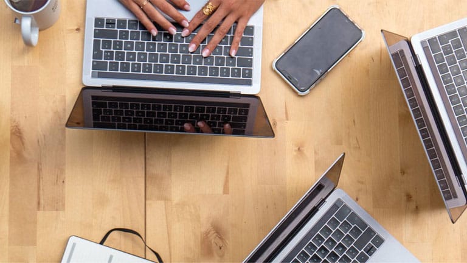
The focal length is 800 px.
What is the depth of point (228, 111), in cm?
129.0
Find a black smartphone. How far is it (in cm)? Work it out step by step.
Position in the image: (318, 49)
Opposite edges: (286, 81), (349, 19)
Span in pixels = sqrt((349 - 286)^2 + (81 - 19)^2) = 88 px
Physical span: about 14.9 cm
Depth = focal length * physical span / span in pixels = 800 * 14.9 / 88 = 135.5 cm
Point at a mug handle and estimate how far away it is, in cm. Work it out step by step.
Position in the image: (29, 30)
Opposite edges: (27, 15), (32, 45)
Span in pixels = sqrt((32 - 27)^2 + (45 - 15)^2) = 30 px
Physical span: about 4.9 cm
Depth = focal length * physical span / span in pixels = 800 * 4.9 / 30 = 130.7 cm
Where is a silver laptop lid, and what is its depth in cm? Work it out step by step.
Position in the image: (168, 111)
Opposite edges: (73, 107), (267, 116)
Span in pixels = sqrt((267 - 73)^2 + (116 - 107)^2) = 194 px
Physical span: about 31.0 cm
Depth = focal length * physical span / span in pixels = 800 * 31.0 / 194 = 127.8 cm
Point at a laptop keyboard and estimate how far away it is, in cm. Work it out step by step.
Position in the image: (166, 55)
Opposite edges: (92, 47), (252, 64)
Span in pixels = sqrt((252 - 92)^2 + (64 - 47)^2) = 161 px
Physical span: about 26.2 cm
Depth = focal length * physical span / span in pixels = 800 * 26.2 / 161 = 130.2 cm
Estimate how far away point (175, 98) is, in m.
1.292
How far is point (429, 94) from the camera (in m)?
1.268
